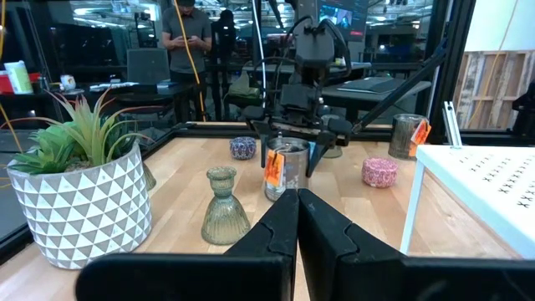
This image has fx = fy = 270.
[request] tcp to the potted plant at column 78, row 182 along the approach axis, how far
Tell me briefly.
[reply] The potted plant at column 78, row 182 is 0.158m ahead.
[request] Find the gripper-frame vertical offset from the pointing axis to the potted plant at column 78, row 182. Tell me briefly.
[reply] Go 0.070m down.
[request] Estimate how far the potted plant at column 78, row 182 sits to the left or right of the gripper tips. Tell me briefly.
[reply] For the potted plant at column 78, row 182: 0.213m left.
